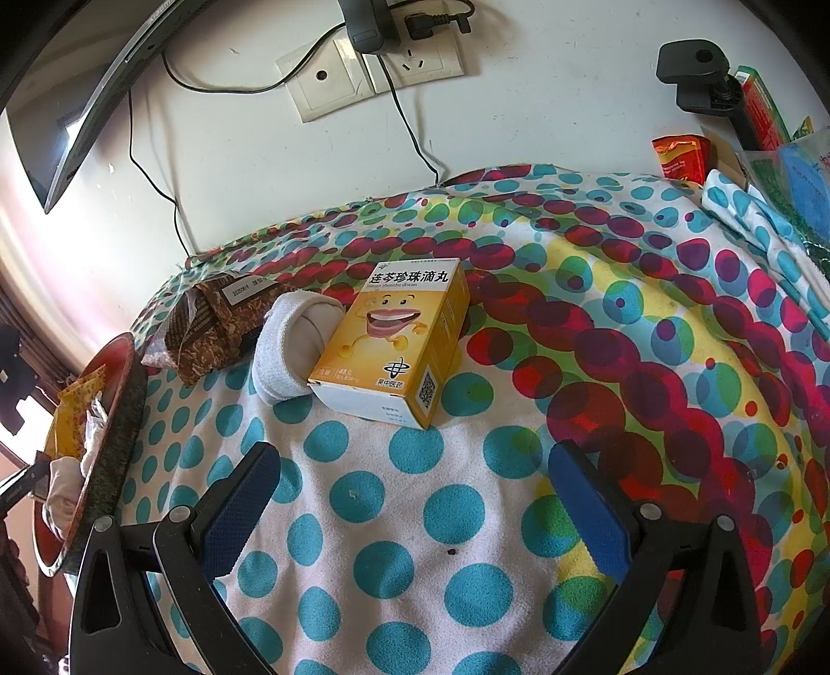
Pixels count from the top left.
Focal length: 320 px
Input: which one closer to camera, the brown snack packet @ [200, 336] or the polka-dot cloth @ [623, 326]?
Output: The polka-dot cloth.
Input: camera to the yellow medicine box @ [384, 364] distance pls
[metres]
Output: ~0.129 m.
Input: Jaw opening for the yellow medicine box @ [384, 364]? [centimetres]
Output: ~5.5 cm.
